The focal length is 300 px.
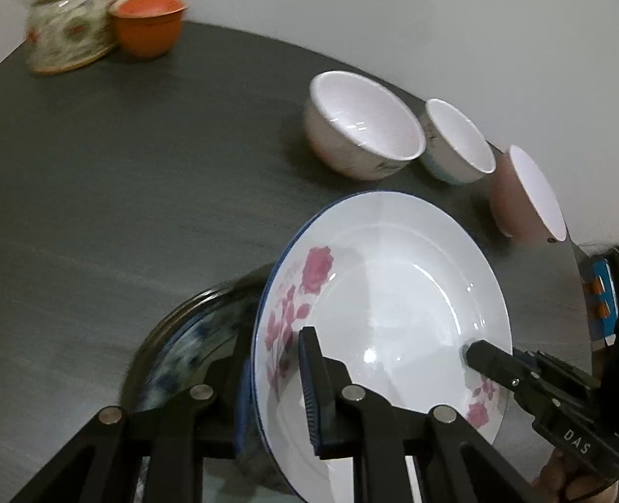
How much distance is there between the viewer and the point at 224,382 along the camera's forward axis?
0.264 ft

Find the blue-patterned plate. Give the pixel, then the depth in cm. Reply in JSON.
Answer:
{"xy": [184, 352], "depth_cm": 14.9}

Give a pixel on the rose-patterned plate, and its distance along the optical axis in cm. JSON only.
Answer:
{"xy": [385, 308], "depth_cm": 15.2}

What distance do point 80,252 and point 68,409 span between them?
10.2 cm

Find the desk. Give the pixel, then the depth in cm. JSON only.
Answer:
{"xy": [87, 210], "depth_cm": 16.4}

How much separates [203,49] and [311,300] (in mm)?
321

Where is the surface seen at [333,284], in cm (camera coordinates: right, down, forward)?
(1.1, 1.6, 14.2)

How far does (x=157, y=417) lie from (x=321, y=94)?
0.264m

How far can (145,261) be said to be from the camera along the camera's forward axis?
0.170 m

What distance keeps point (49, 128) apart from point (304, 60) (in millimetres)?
310

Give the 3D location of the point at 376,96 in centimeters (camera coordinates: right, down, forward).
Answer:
(6.6, -14.4, 25.0)

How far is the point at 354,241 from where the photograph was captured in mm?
147

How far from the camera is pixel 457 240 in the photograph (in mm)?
165

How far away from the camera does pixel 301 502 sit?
0.139 m

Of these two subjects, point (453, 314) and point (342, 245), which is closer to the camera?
point (342, 245)

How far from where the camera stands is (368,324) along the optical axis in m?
0.146

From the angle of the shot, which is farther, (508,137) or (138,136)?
(508,137)

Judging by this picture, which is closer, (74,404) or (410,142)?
(74,404)

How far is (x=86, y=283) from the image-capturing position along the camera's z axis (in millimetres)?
148

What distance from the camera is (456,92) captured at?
401 mm
